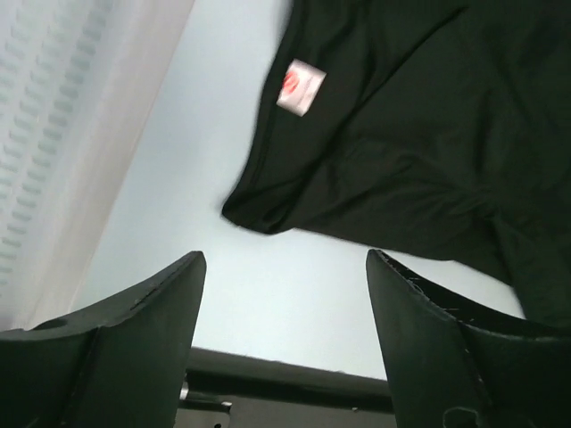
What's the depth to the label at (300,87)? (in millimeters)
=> It's 254 millimeters away.
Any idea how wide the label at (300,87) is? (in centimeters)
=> I'd say 2.5 centimeters.
